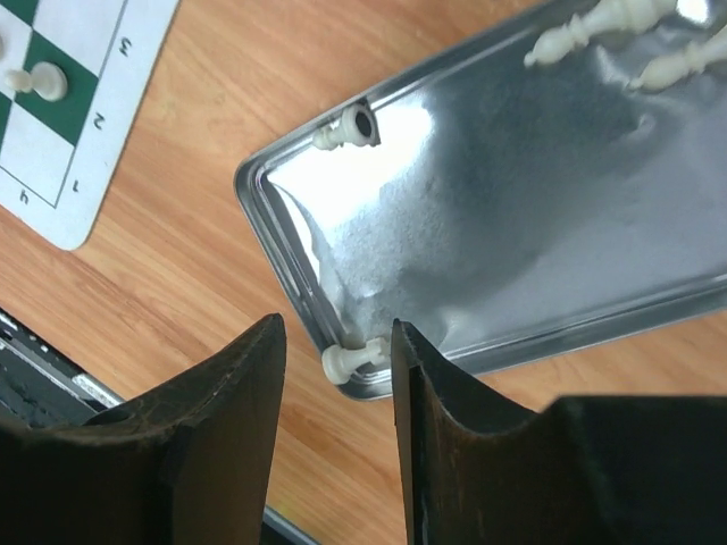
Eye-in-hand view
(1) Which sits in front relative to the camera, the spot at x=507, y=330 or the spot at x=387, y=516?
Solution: spot at x=507, y=330
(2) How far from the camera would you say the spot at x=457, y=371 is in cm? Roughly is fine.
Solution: 10
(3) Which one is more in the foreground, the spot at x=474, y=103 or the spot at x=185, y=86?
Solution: spot at x=474, y=103
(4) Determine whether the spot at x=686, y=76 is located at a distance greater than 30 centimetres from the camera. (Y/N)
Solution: N
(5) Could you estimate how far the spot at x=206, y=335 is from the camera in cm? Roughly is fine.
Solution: 25
